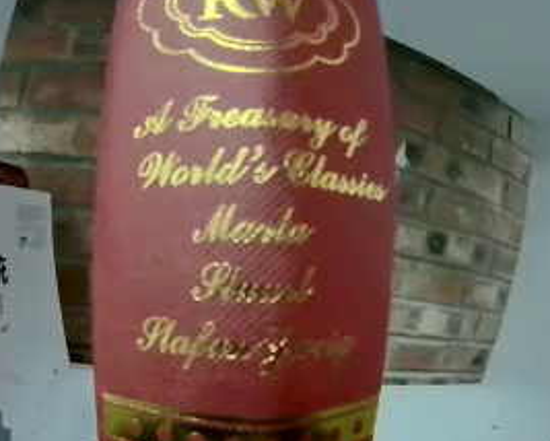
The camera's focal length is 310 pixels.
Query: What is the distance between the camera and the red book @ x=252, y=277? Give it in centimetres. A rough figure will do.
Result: Measured from the camera, the red book @ x=252, y=277 is 5 centimetres away.
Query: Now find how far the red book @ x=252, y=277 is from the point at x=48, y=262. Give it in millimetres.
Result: A string stretched from the point at x=48, y=262 to the red book @ x=252, y=277 would measure 282 millimetres.
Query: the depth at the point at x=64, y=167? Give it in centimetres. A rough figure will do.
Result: The estimated depth of the point at x=64, y=167 from the camera is 33 centimetres.
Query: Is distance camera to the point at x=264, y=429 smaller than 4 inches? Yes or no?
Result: Yes.
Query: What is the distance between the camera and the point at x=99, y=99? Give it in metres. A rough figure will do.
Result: The distance from the camera to the point at x=99, y=99 is 0.34 metres.
